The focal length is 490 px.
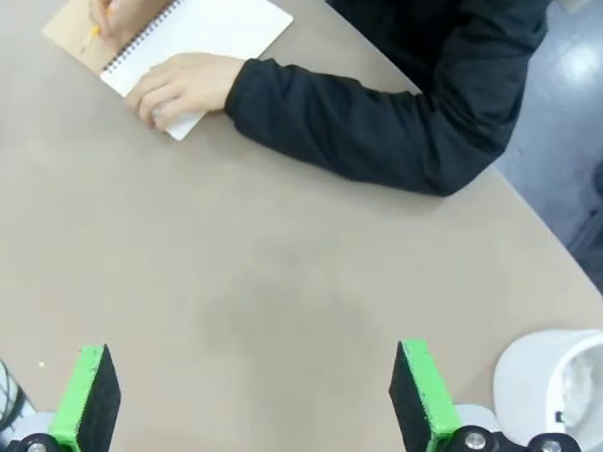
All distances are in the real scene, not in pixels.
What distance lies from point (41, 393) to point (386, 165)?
0.470 m

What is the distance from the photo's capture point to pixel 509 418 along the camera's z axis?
466 millimetres

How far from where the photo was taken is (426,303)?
1.719 feet

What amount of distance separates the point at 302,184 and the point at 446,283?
0.195 metres

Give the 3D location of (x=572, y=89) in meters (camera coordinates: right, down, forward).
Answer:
(0.981, -0.497, 1.551)

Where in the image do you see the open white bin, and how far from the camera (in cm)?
(529, 402), 41.3 cm

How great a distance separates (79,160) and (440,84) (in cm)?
42.1

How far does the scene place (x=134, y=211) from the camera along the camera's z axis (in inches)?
21.19

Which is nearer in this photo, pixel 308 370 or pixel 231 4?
pixel 308 370

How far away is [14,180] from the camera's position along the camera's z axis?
1.783 feet

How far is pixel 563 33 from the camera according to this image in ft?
5.218

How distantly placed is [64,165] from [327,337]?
371 mm

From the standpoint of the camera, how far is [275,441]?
0.499 m

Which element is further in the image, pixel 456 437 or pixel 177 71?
pixel 177 71

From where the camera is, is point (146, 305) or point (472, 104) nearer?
point (472, 104)

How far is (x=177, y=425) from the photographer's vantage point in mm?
500

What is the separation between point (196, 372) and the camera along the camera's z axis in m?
0.510

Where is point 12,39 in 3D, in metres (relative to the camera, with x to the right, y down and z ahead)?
(-0.405, -0.265, 0.576)
